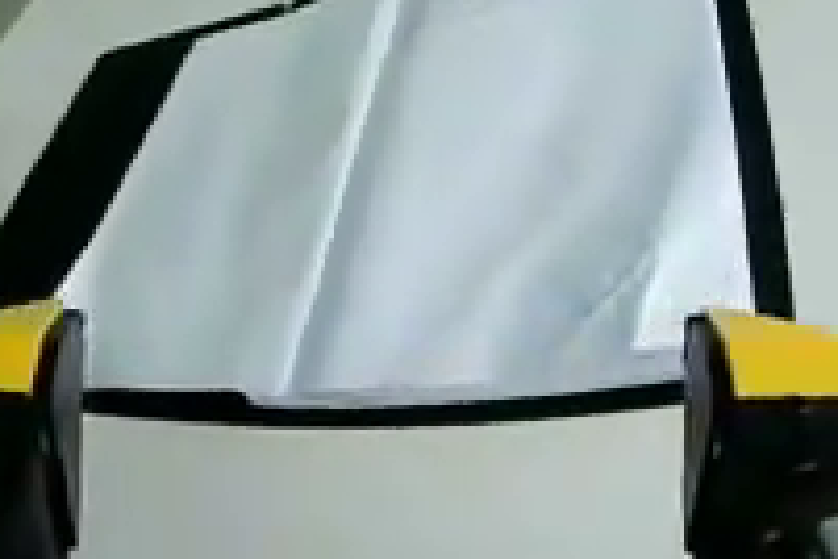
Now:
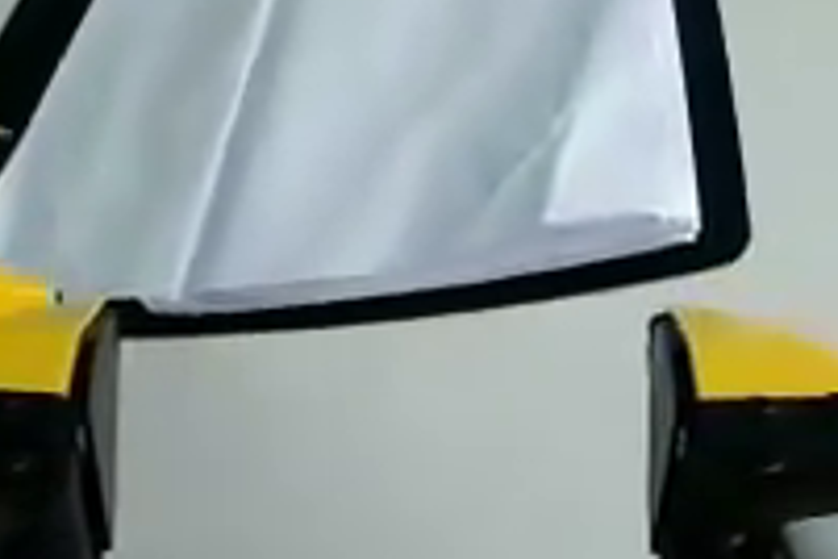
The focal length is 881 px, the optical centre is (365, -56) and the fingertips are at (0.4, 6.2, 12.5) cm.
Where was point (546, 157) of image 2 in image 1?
[632, 292]
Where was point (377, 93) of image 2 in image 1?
[472, 223]
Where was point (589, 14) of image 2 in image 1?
[669, 165]
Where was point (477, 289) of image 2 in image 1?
[565, 400]
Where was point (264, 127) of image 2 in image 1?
[362, 244]
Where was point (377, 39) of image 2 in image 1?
[470, 171]
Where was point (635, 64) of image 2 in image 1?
[710, 211]
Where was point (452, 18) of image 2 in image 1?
[541, 159]
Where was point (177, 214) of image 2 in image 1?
[278, 318]
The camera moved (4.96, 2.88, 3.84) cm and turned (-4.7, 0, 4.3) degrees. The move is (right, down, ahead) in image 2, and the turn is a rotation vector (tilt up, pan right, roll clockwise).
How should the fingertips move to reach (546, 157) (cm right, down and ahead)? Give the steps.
Same point in image 1: (632, 292)
Lens distortion: too large to triangulate
Estimated depth ≈ 26.6 cm
Right of the camera ≈ 5.7 cm
Down from the camera ≈ 6.7 cm
Offset = (right, down, depth) − fingertips = (5.7, 6.7, 26.6) − (0.4, 6.2, 12.5) = (5.3, 0.5, 14.1) cm
Between the fingers? no
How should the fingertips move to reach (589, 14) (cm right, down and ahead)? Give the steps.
Same point in image 1: (669, 165)
Lens distortion: too large to triangulate
Estimated depth ≈ 30.7 cm
Right of the camera ≈ 8.0 cm
Down from the camera ≈ 2.5 cm
Offset = (right, down, depth) − fingertips = (8.0, 2.5, 30.7) − (0.4, 6.2, 12.5) = (7.6, -3.7, 18.2) cm
Between the fingers? no
